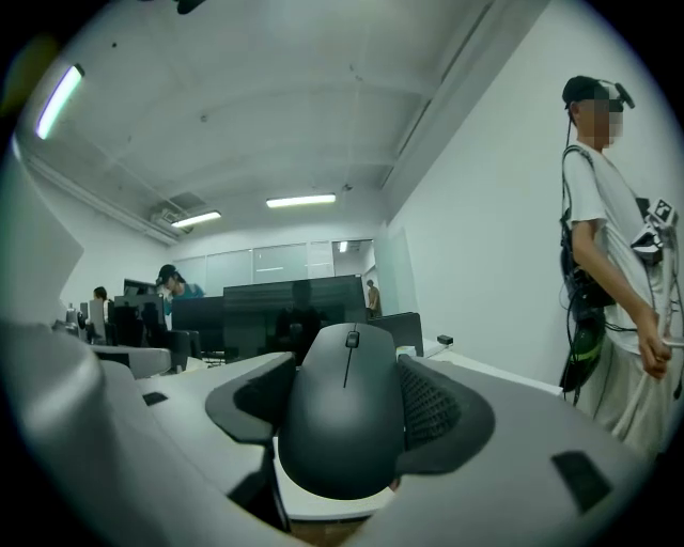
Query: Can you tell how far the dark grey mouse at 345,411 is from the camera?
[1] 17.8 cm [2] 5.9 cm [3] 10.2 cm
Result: [2] 5.9 cm
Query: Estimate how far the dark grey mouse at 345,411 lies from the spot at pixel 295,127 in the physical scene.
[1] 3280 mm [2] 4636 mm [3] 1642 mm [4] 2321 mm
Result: [1] 3280 mm
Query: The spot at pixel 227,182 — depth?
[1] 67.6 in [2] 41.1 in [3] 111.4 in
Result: [3] 111.4 in
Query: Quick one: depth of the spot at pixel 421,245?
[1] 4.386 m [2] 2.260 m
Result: [2] 2.260 m
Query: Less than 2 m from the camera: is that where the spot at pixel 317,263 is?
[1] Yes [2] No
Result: [2] No
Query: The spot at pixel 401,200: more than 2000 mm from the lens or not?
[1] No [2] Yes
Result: [2] Yes
